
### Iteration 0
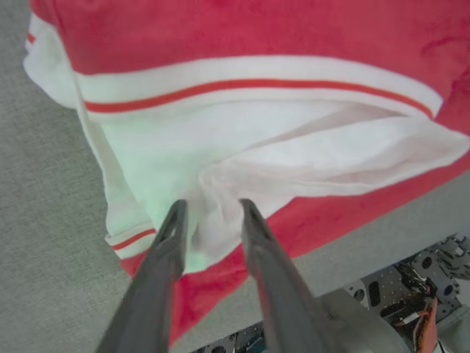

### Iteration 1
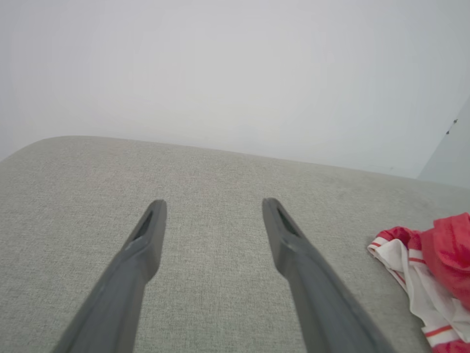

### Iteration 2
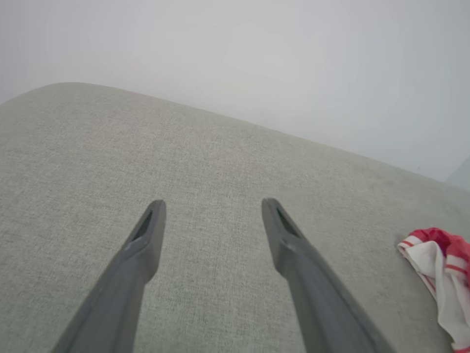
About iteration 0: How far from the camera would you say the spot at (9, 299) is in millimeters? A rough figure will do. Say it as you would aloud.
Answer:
One hundred nineteen millimetres.
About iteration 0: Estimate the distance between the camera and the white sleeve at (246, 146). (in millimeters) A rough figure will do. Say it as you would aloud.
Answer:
One hundred ten millimetres.
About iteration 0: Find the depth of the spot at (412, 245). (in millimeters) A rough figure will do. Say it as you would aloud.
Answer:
One hundred eighty-three millimetres.
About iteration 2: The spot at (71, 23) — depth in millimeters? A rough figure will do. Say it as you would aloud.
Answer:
Four hundred sixty-seven millimetres.
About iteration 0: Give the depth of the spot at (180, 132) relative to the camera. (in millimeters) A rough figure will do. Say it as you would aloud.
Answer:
One hundred one millimetres.
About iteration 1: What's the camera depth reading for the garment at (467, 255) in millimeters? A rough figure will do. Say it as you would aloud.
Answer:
Two hundred five millimetres.
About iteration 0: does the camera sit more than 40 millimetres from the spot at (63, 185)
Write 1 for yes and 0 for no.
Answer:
1
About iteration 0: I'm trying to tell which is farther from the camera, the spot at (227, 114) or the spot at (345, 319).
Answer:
The spot at (345, 319).
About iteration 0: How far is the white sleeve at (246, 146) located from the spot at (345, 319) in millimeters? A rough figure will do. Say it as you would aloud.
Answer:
Four hundred thirteen millimetres.
